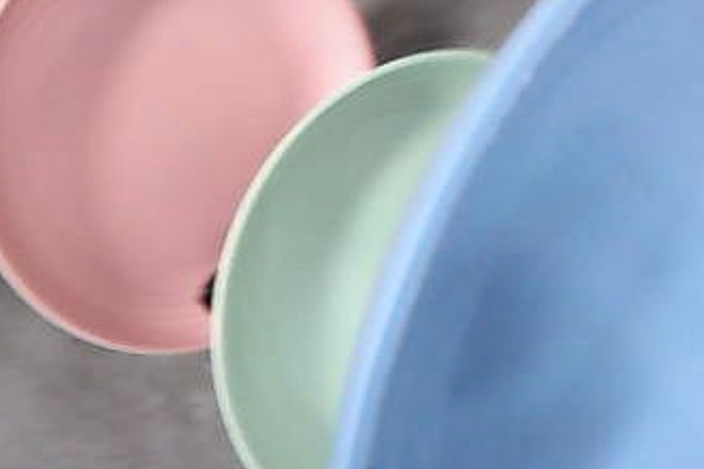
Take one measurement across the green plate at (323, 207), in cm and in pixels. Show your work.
True size ≈ 15.1 cm
Opposite edges: (238, 453), (391, 62)
Size in pixels = √((391 − 238)² + (453 − 62)²) = 420 px
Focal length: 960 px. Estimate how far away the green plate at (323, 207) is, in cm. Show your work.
Distance = focal length × true size / size in pixels = 960 × 15.1 / 420 = 34.5 cm
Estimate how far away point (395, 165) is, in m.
0.378
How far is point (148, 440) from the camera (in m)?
0.481
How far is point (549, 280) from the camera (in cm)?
14.3
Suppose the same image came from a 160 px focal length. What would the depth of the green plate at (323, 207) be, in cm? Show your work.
Distance = focal length × true size / size in pixels = 160 × 15.1 / 420 = 5.8 cm
